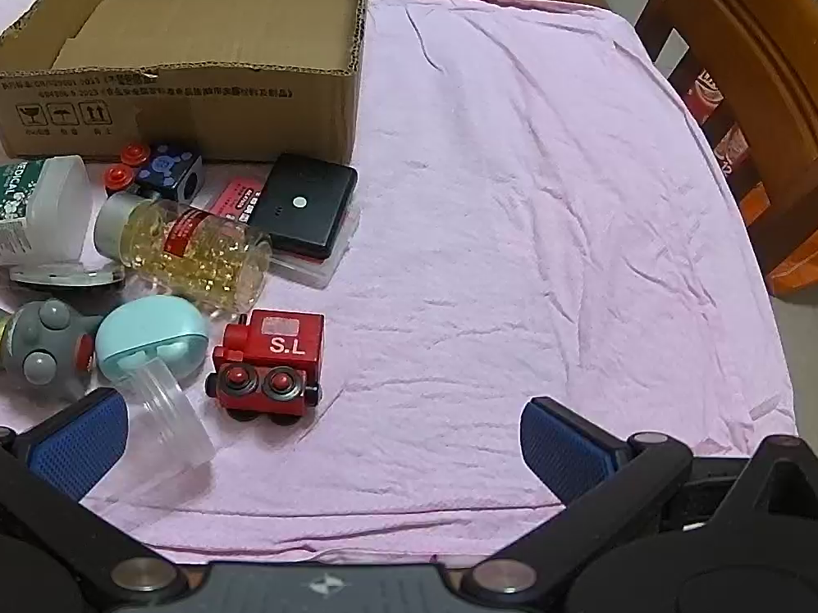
- Okay, the red toy train versus the black case at (310, 203): which one's closer to the camera? Use a full sentence.
- The red toy train and the black case at (310, 203) differ in depth, and the closer of them is the red toy train.
- What's the range from the camera to the pink cloth (inches)? Tell me briefly.
- The depth at the pink cloth is 14.3 in.
- the red toy train broader than 4 in
Yes or no?
- No
- Depth of the white medical bottle from the viewer (inches)? Use a full sentence.
- The depth at the white medical bottle is 12.3 in.
- i need the depth for the teal egg-shaped case at (153, 338)
In inches, please. Use a full sentence.
- The distance from the camera to the teal egg-shaped case at (153, 338) is 11.5 in.
